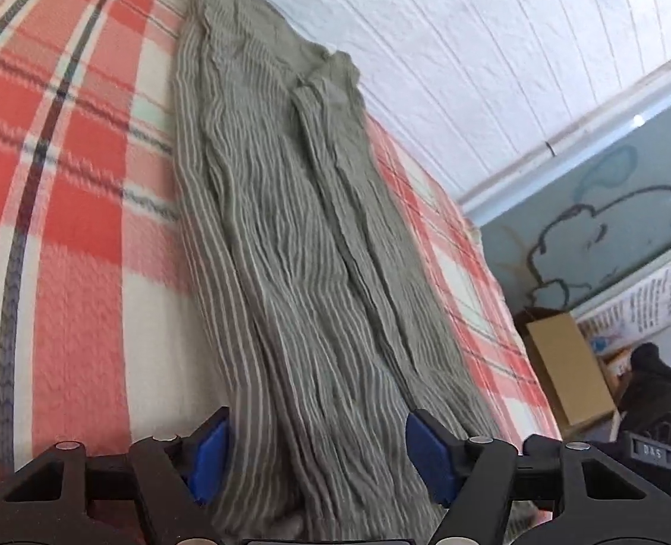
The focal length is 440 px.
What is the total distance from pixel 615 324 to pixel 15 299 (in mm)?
2197

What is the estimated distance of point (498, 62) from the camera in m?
0.69

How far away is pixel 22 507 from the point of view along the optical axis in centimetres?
5.7

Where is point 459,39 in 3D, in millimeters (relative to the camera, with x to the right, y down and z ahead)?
(198, -380, 636)

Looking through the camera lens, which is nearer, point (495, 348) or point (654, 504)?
point (654, 504)

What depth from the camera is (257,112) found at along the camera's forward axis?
282mm

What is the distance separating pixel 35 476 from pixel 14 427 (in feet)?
0.10

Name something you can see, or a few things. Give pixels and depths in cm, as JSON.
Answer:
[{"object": "cardboard box", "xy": [571, 369], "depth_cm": 104.2}, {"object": "grey striped garment", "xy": [298, 268], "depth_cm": 22.3}]

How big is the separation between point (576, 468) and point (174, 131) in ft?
0.79

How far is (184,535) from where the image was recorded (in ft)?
0.20

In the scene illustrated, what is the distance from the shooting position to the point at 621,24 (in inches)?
24.93

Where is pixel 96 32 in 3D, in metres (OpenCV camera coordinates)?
(-0.147, -0.154, 0.222)

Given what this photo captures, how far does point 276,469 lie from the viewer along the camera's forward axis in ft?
0.45

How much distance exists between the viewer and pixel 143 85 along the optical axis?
0.765 ft

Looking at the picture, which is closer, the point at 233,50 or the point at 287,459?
the point at 287,459

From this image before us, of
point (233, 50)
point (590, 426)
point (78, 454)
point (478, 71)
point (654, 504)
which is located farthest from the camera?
point (590, 426)

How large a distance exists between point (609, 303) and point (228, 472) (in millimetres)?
1815

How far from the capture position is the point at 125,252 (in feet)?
0.52
